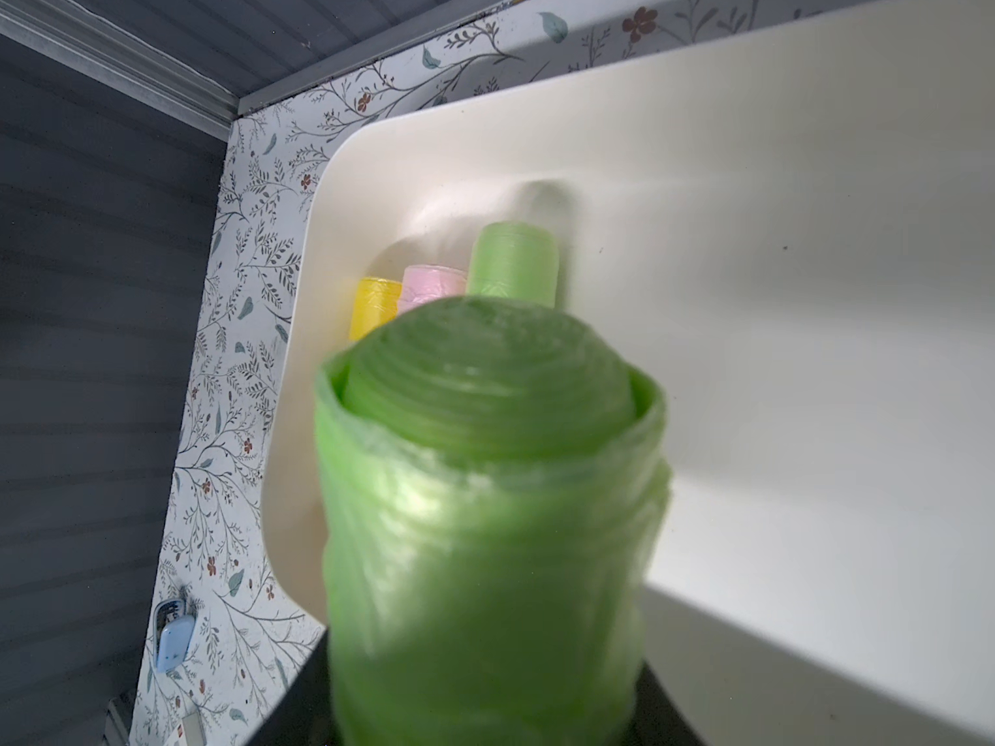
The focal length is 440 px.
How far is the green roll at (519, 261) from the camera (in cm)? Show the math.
Physical span: about 4.4 cm
Endpoints: (472, 254), (558, 268)
Span in pixels = sqrt((558 - 472)^2 + (268 - 254)^2) = 87 px
Depth = focal length * physical span / span in pixels = 440 * 4.4 / 87 = 22.3 cm
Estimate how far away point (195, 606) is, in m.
0.454
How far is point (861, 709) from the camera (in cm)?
15.9
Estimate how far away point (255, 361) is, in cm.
43.8
